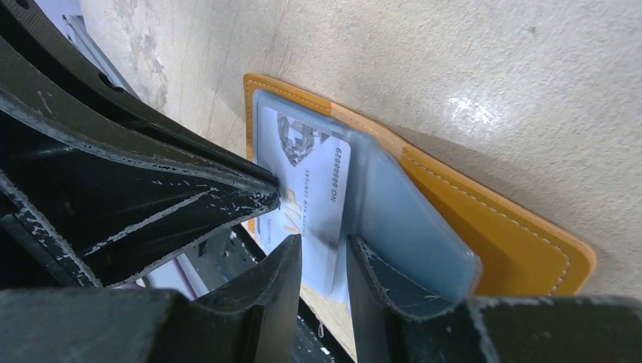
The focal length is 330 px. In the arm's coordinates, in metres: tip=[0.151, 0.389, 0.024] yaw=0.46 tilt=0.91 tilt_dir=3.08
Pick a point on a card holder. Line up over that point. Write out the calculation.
Card holder: pixel (538, 261)
Going straight down, the gripper lands at: (328, 241)
Gap right in the image ≈ 0.077 m
Gap up in the image ≈ 0.025 m (as if seen from straight overhead; perspective puts the point's pixel below the landing spot)
Image right, in the arm's axes = (cos(yaw), sin(yaw)) = (cos(0.46), sin(0.46)) = (0.896, 0.444)
Image up, in the arm's axes = (-sin(yaw), cos(yaw)) = (-0.444, 0.896)
Move = gap right × image right + gap up × image up = 0.077 × (0.896, 0.444) + 0.025 × (-0.444, 0.896) = (0.058, 0.057) m
New position = tip + move = (0.151, 0.389) + (0.058, 0.057) = (0.209, 0.446) m
Distance to move = √(0.058² + 0.057²) = 0.081 m
Lined up to begin with (within 0.02 m)? 0.081 ≥ 0.02, so no
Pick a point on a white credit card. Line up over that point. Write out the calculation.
White credit card: pixel (301, 153)
Going straight down, the gripper lands at: (328, 241)
Gap right in the image ≈ -0.016 m
Gap up in the image ≈ 0.038 m
Image right, in the arm's axes = (cos(yaw), sin(yaw)) = (cos(0.46), sin(0.46)) = (0.896, 0.444)
Image up, in the arm's axes = (-sin(yaw), cos(yaw)) = (-0.444, 0.896)
Move = gap right × image right + gap up × image up = -0.016 × (0.896, 0.444) + 0.038 × (-0.444, 0.896) = (-0.031, 0.027) m
New position = tip + move = (0.151, 0.389) + (-0.031, 0.027) = (0.120, 0.416) m
Distance to move = √((-0.031)² + 0.027²) = 0.041 m
Lined up to begin with (within 0.02 m)? 0.041 ≥ 0.02, so no
